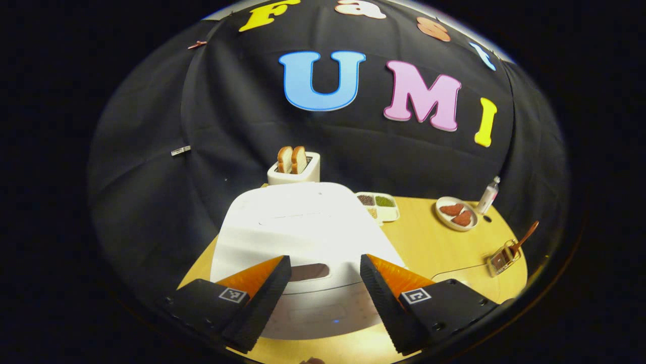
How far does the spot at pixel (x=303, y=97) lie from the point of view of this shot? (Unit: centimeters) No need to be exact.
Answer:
54 cm
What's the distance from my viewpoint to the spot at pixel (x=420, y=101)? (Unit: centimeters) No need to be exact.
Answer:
48 cm
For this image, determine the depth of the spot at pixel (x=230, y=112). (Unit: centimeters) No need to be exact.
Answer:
56 cm
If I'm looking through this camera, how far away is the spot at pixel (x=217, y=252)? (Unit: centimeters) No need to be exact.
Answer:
18 cm
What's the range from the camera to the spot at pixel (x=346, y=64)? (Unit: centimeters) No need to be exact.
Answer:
44 cm
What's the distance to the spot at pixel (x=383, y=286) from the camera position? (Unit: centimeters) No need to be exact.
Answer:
9 cm
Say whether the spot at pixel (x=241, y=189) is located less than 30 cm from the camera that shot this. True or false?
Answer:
False
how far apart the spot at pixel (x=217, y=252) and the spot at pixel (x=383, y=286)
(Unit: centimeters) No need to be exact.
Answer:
23 cm
